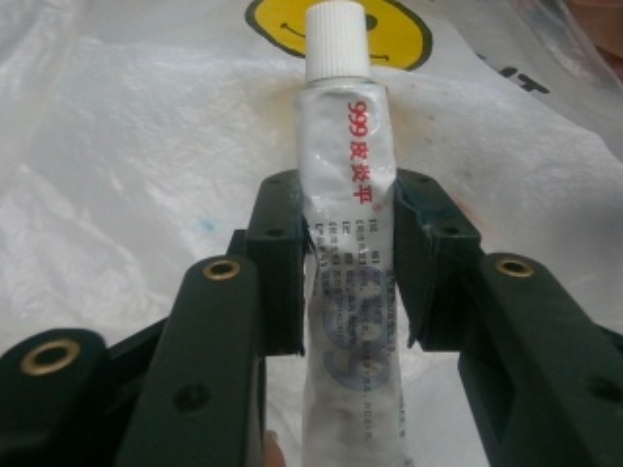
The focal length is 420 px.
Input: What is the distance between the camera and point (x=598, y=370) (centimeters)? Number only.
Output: 5.2
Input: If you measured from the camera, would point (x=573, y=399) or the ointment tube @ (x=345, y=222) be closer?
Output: point (x=573, y=399)
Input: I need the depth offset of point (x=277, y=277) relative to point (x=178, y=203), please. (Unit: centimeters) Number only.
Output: -15.4
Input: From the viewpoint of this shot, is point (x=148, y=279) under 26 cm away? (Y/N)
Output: Y
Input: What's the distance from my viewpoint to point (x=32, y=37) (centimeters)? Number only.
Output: 31.0
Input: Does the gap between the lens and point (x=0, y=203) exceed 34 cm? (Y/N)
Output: N
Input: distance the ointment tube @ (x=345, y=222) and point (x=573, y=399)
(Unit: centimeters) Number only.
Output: 5.4
